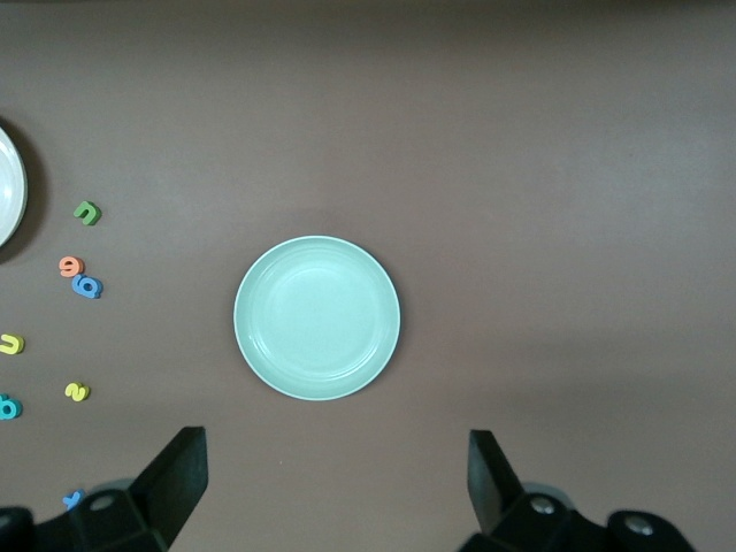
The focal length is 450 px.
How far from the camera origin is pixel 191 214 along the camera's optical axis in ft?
1.813

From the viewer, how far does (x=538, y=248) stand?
55.0 cm

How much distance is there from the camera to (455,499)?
570mm

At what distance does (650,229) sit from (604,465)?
0.304m

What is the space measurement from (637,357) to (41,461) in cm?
77.8

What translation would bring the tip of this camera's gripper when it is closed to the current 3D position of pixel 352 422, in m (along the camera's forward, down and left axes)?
(0.402, 0.125, 0.013)

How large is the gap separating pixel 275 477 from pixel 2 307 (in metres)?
0.410

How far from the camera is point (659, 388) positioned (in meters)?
0.558

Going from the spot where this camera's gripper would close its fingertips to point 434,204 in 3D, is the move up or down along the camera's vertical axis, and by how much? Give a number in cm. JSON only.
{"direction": "up", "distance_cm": 15.0}

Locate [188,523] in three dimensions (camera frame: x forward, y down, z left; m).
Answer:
(0.579, 0.323, 0.240)

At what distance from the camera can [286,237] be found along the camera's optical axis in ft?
1.814

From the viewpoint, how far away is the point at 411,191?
0.547 metres

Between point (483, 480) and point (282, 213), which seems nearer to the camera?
point (483, 480)

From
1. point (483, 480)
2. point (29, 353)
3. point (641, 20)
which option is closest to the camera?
point (483, 480)

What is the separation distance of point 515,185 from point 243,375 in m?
0.415

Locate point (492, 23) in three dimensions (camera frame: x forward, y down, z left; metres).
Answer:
(0.534, -0.308, -0.147)

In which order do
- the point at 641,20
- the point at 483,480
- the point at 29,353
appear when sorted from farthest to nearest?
the point at 29,353 > the point at 641,20 > the point at 483,480

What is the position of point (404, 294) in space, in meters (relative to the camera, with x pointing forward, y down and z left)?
(0.555, 0.021, -0.041)

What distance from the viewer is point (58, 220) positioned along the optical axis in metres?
0.555

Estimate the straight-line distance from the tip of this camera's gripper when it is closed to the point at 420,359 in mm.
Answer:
405

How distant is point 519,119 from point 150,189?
0.464 m

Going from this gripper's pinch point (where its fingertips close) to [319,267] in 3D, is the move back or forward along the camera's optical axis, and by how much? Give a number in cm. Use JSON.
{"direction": "forward", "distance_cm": 38.3}

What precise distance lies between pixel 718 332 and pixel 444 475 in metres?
0.388

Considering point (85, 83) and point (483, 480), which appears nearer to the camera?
point (483, 480)

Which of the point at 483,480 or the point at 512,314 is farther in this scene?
the point at 512,314

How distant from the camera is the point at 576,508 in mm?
568

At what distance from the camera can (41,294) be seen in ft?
1.839
